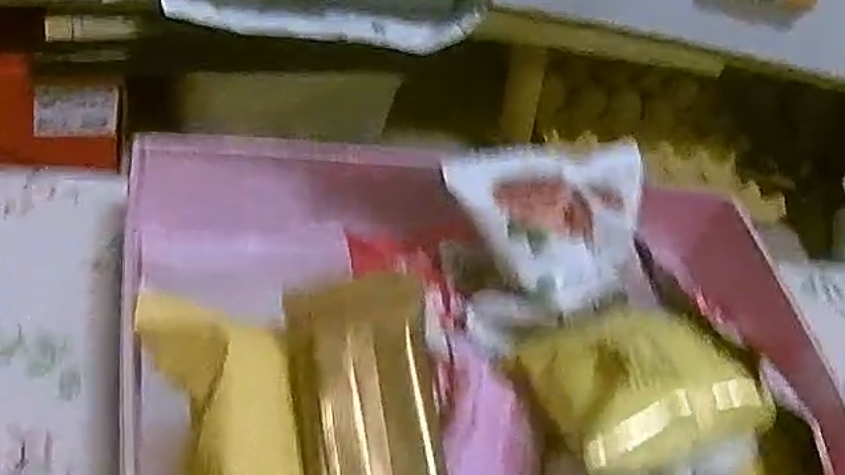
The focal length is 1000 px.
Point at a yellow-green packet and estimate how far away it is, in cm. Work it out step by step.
Location: (650, 381)
Edges: (607, 310), (680, 468)
Apparent span = √((680 - 607)² + (468 - 310)²) = 174 px
Physical span ≈ 5.2 cm
Distance = focal length × physical span / apparent span = 1000 × 5.2 / 174 = 29.9 cm
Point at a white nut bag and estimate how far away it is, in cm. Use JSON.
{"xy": [556, 228], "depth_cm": 31.9}
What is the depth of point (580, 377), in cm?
28.1
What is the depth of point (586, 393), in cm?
27.6
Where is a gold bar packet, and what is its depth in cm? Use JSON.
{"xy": [370, 454], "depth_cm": 25.5}
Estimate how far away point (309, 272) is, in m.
0.369
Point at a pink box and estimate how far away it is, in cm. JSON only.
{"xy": [204, 221], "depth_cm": 36.3}
